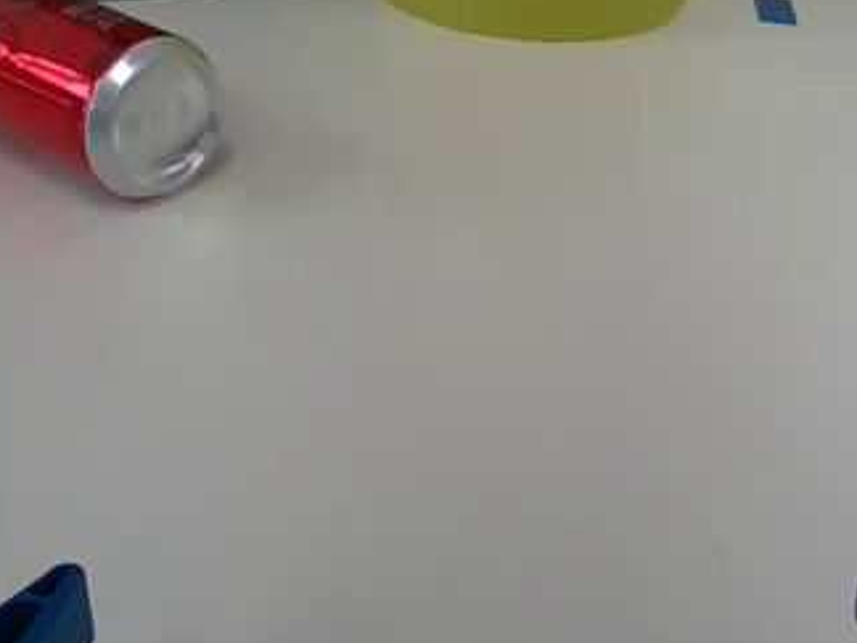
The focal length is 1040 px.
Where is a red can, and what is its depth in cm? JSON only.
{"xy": [128, 107], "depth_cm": 30.7}
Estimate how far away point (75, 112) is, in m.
0.305
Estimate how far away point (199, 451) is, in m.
0.247
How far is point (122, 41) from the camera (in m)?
0.310
